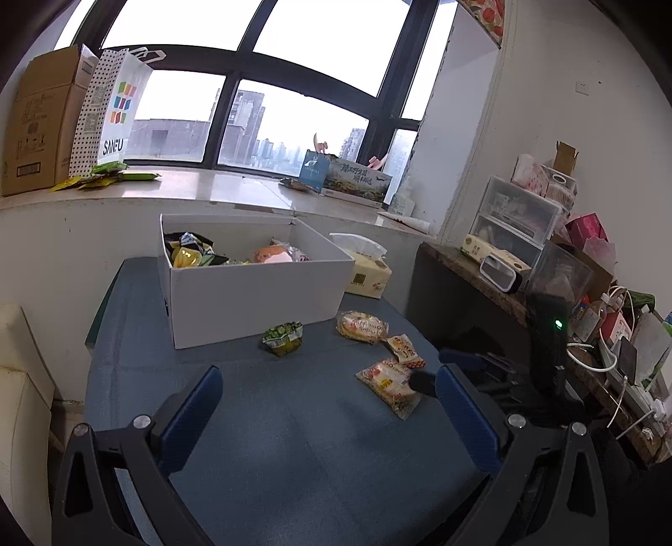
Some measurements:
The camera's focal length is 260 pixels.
Let me know the depth of pixel <231, 468>. 192 millimetres
Range to pixel <135, 302>? 332 millimetres
Tell me the distance from the viewpoint to pixel <346, 157>. 1145 millimetres
Which is farther out, pixel <303, 153> or pixel <249, 363>? Pixel <303, 153>
I'd like the distance from the camera to pixel <346, 237>. 549 millimetres
What is the distance between the camera and pixel <221, 366>? 300 millimetres
What distance separates pixel <135, 302> from pixel <249, 363>? 226 millimetres
